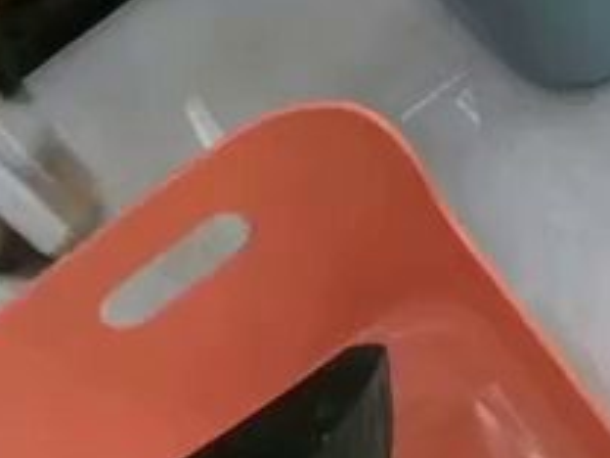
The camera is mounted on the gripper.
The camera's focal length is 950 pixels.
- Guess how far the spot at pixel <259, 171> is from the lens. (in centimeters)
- 33.9 centimeters.
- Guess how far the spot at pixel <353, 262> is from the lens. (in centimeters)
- 37.4 centimeters.
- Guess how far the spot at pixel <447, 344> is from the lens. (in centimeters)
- 38.6 centimeters.
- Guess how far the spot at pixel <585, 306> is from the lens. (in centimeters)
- 36.8 centimeters.
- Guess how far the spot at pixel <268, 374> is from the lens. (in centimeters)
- 40.1 centimeters.
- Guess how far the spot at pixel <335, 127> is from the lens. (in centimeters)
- 32.1 centimeters.
